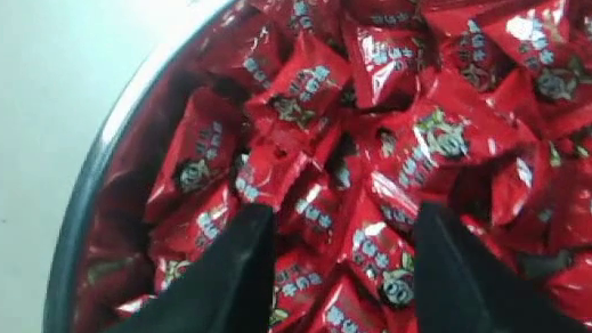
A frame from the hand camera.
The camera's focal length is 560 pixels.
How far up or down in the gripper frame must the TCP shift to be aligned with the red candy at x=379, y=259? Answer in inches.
It's 1.2in down in the gripper's frame.
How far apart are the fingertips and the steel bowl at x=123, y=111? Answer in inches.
Roughly 4.0in.
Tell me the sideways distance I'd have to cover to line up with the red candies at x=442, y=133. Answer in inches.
About 1.1in to the right, I think.
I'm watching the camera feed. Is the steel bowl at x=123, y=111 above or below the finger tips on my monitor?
The steel bowl at x=123, y=111 appears above the finger tips in the photo.
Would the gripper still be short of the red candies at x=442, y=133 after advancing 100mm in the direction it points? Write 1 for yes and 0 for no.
0
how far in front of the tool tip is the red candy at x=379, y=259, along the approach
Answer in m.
About 0.034m.
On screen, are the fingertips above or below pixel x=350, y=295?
In the image, the fingertips are above pixel x=350, y=295.
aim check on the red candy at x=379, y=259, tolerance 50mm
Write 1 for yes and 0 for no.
1
